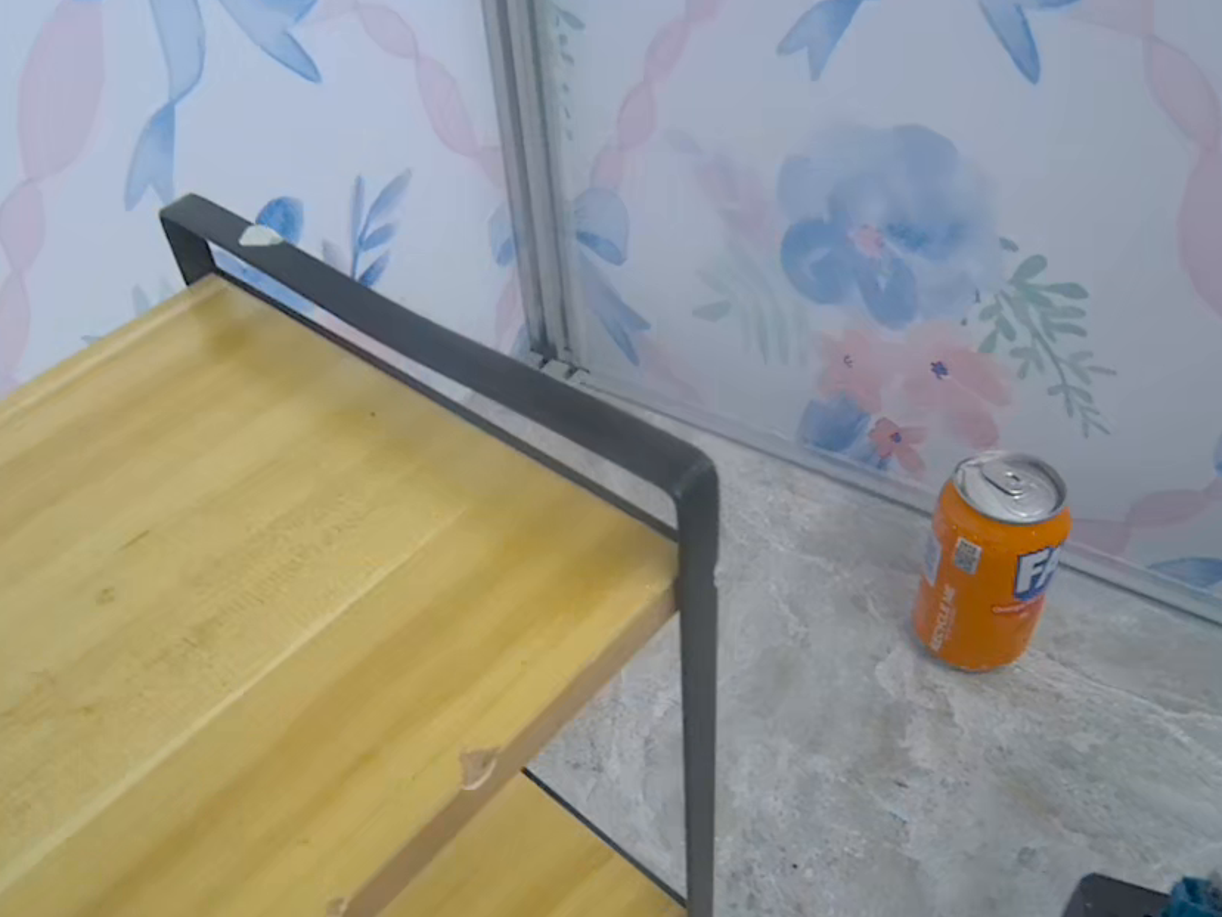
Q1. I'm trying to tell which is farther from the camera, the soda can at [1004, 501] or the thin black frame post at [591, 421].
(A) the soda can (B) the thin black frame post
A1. (A) the soda can

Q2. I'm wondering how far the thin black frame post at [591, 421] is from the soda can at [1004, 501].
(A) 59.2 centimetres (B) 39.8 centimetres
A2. (B) 39.8 centimetres

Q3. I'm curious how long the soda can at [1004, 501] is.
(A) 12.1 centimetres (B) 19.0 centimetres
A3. (A) 12.1 centimetres

